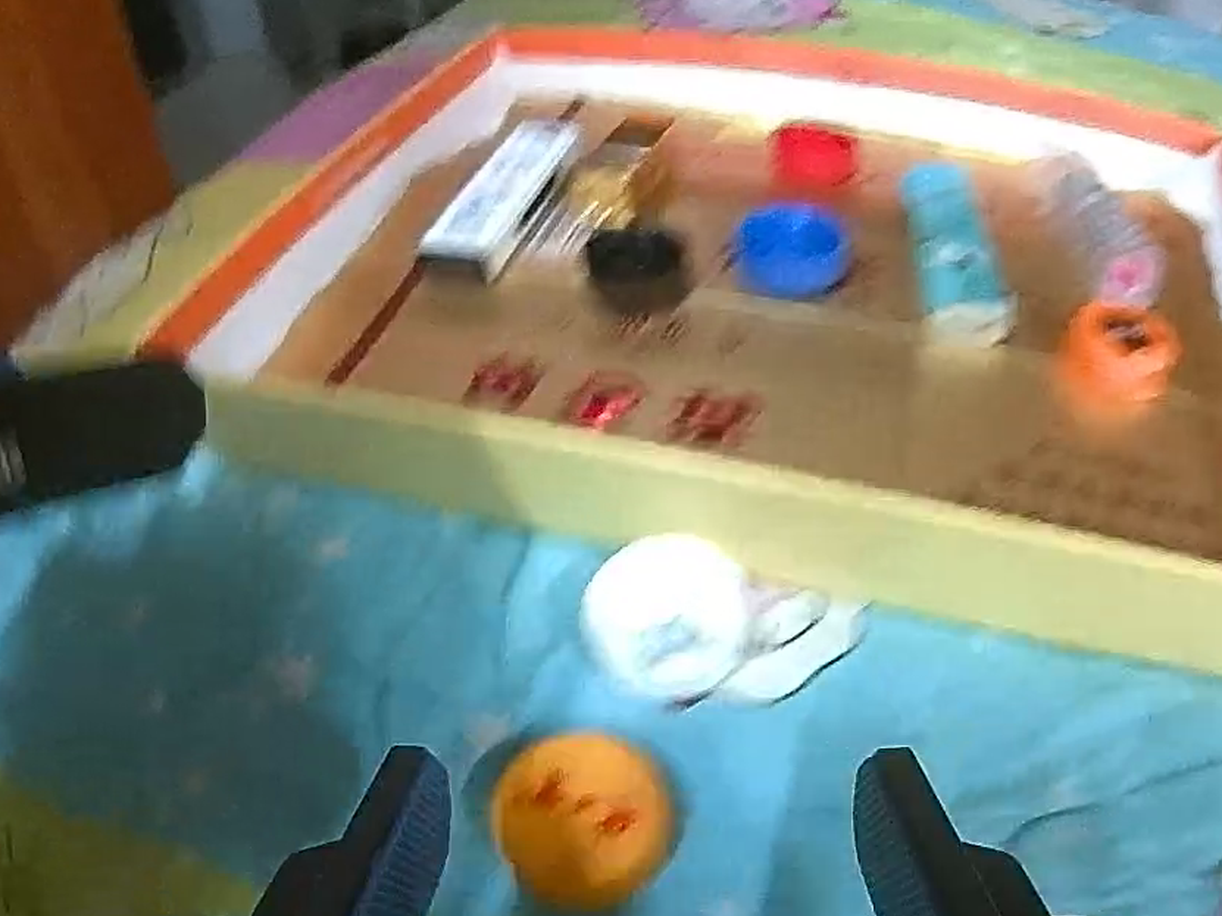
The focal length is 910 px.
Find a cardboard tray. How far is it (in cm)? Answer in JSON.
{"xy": [750, 481], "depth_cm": 16.3}
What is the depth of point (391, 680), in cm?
17.5
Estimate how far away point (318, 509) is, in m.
0.205
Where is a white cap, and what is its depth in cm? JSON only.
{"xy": [669, 621], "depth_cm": 17.6}
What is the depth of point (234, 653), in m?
0.180
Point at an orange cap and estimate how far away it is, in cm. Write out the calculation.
Pixel: (584, 819)
Edges: (487, 821), (680, 821)
Span in the image = 680 − 487 = 193 px
Actual span ≈ 3.3 cm
Depth = focal length × actual span / span in the image = 910 × 3.3 / 193 = 15.6 cm
